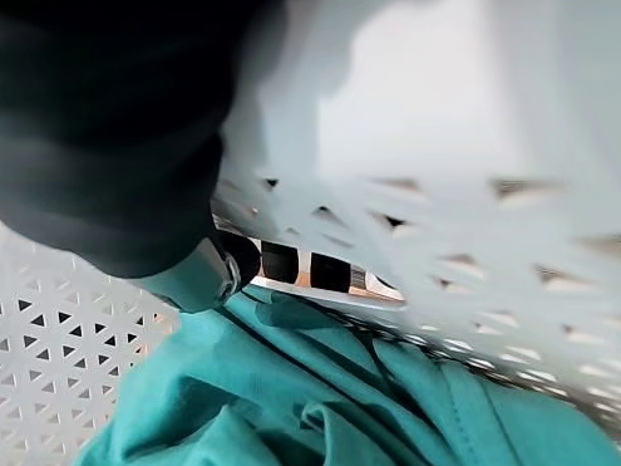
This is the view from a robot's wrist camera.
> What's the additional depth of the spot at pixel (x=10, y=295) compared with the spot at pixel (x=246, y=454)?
6.8 cm.
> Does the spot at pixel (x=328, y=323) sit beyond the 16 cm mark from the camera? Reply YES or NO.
NO.
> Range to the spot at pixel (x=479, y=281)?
6.9 cm.
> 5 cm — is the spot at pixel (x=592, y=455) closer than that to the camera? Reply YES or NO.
NO.
